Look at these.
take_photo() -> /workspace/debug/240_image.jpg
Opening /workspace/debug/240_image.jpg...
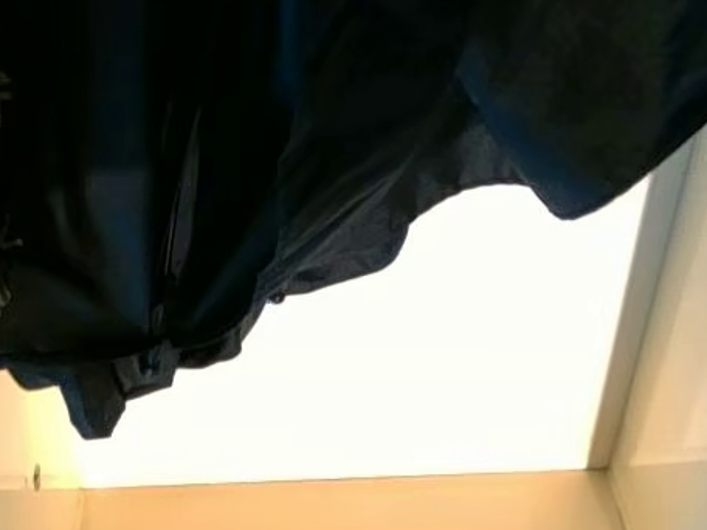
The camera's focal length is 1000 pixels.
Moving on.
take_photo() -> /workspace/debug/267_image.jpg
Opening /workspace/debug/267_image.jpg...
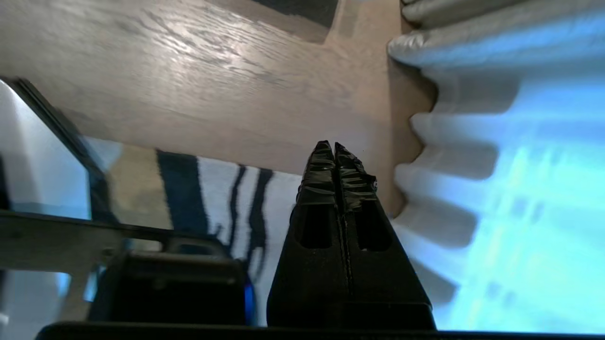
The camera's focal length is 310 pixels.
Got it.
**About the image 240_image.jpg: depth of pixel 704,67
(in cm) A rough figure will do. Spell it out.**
Twelve centimetres.

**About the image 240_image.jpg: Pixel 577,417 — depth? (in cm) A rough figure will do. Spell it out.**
Thirty-three centimetres.

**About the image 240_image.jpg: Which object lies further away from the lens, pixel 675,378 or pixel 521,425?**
Pixel 521,425.

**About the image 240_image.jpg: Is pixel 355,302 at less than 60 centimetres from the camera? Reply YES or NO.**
YES.

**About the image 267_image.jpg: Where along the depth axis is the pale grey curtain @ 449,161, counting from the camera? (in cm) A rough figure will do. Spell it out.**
Eighty-five centimetres.

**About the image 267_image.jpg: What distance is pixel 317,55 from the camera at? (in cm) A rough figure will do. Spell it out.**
Eighty centimetres.

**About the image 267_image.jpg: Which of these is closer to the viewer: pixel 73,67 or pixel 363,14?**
Pixel 73,67.

